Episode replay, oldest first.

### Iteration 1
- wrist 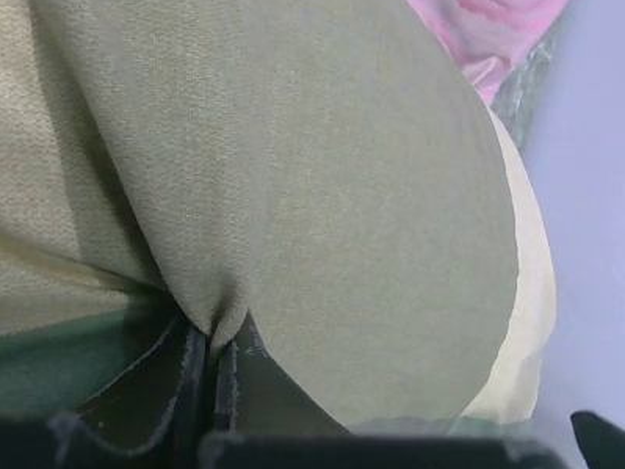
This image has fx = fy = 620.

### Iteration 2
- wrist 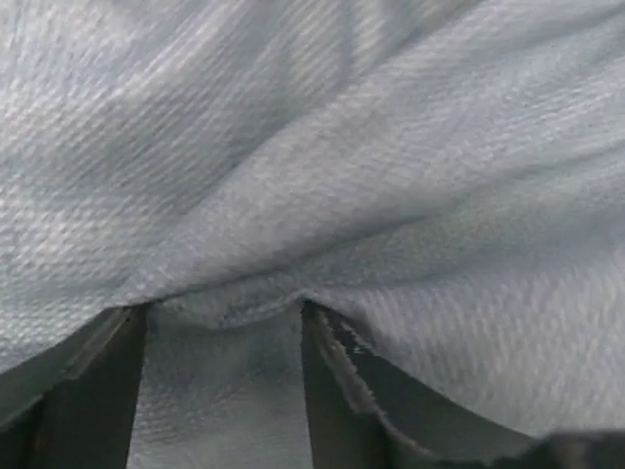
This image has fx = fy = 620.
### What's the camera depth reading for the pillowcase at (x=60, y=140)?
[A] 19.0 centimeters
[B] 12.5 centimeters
[B]

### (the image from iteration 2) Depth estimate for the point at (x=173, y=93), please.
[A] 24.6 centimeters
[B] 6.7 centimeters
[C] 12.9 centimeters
[C]

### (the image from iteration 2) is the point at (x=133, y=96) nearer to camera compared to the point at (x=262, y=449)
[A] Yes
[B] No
[A]

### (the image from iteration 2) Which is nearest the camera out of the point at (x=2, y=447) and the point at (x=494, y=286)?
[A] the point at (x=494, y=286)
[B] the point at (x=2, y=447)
[B]

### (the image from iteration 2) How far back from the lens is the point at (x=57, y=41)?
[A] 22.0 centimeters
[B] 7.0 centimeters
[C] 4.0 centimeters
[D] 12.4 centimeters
[D]

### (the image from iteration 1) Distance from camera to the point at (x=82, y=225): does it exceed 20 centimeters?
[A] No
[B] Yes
[A]

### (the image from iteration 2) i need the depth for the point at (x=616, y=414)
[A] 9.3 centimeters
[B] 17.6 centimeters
[B]

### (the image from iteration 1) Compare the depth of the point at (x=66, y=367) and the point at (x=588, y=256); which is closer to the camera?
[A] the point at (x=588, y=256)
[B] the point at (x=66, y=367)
[B]

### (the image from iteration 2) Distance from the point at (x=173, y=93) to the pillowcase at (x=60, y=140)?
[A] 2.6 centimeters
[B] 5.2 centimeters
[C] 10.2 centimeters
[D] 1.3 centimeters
[A]

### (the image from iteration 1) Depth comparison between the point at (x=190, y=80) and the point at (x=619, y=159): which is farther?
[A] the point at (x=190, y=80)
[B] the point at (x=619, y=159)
[B]

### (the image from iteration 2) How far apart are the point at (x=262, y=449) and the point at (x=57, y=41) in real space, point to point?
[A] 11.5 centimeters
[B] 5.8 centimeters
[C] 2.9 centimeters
[A]

